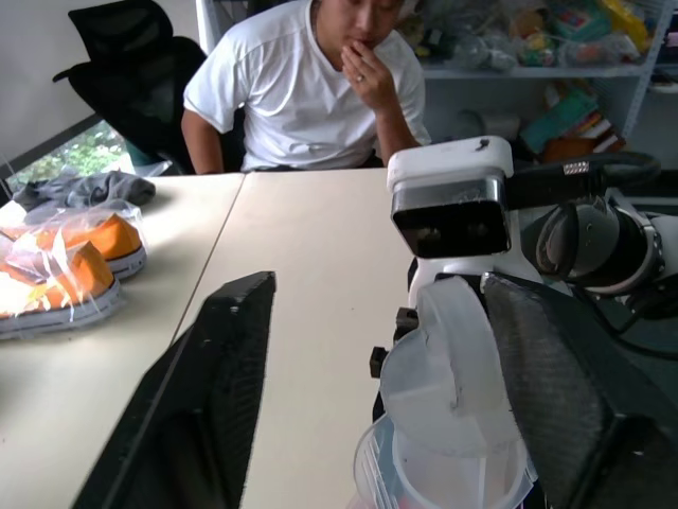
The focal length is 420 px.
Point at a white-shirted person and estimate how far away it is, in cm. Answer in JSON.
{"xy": [315, 85], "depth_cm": 92.1}
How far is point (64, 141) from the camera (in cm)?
104.9
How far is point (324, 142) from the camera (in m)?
1.017
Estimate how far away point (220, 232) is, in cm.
57.5
